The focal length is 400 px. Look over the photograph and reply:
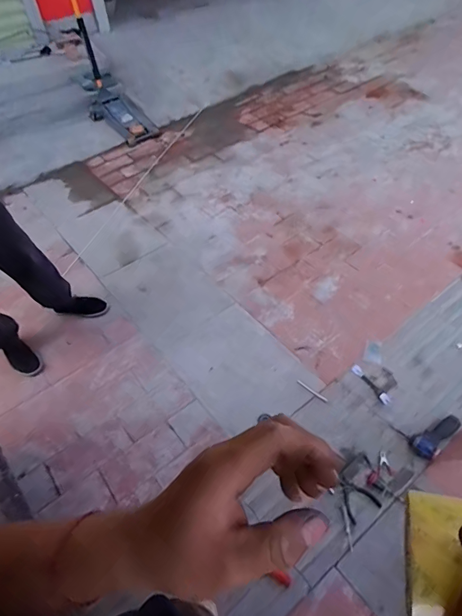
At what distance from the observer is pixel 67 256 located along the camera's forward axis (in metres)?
2.310

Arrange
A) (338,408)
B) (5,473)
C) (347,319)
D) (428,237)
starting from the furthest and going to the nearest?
(428,237)
(347,319)
(338,408)
(5,473)

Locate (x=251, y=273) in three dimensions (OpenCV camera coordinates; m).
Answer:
(0.110, -0.182, 2.127)

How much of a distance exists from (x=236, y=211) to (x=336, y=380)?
1278 mm

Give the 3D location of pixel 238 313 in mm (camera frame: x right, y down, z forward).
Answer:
(35, 24, 1957)

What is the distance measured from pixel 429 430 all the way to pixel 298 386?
515mm

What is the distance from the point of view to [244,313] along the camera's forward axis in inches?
77.02

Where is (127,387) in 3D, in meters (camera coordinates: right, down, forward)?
(-0.439, 0.336, 1.716)

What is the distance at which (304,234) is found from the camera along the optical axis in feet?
7.521

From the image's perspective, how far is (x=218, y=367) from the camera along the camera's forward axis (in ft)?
5.769

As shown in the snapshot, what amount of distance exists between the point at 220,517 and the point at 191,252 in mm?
2090

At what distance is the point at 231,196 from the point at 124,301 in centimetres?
104.6

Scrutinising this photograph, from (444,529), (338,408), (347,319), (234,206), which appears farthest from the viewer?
(234,206)

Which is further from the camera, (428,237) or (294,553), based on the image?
(428,237)

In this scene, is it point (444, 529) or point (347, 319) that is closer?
point (444, 529)

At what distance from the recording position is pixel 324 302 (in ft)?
6.532

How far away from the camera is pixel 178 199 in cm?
261.1

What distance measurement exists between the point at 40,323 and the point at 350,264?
1.604m

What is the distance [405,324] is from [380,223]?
0.711 m

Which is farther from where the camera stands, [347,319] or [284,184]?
[284,184]

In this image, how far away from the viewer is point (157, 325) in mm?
1933

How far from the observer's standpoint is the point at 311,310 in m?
1.965

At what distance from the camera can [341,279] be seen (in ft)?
6.885
